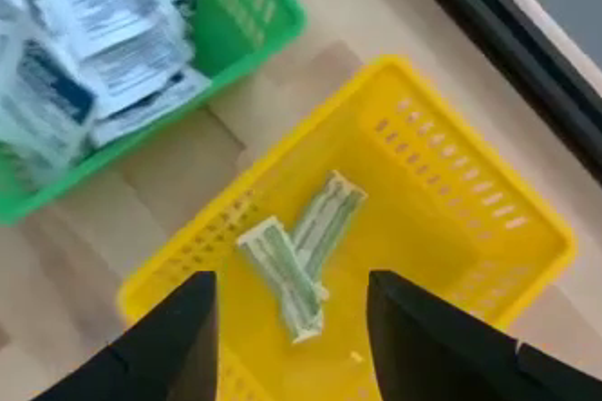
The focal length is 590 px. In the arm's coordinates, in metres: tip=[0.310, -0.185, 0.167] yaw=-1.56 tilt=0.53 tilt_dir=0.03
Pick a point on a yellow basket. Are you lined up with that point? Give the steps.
Yellow basket: pixel (398, 244)
Where the gripper would land: (277, 309)
Error right in the picture ≈ 0.059 m
Error up in the picture ≈ 0.031 m
Picture right, in the arm's axes = (cos(yaw), sin(yaw)) = (cos(-1.56), sin(-1.56)) = (0.011, -1.000)
Picture up, in the arm's axes = (-sin(yaw), cos(yaw)) = (1.000, 0.011)
Move = error right · picture right + error up · picture up = 0.059 · (0.011, -1.000) + 0.031 · (1.000, 0.011) = (0.032, -0.059) m
New position = tip + move = (0.310, -0.185) + (0.032, -0.059) = (0.342, -0.244) m
Length of the move = √(0.032² + (-0.059)²) = 0.067 m
Lined up (within 0.02 m)? 0.067 ≥ 0.02, so no
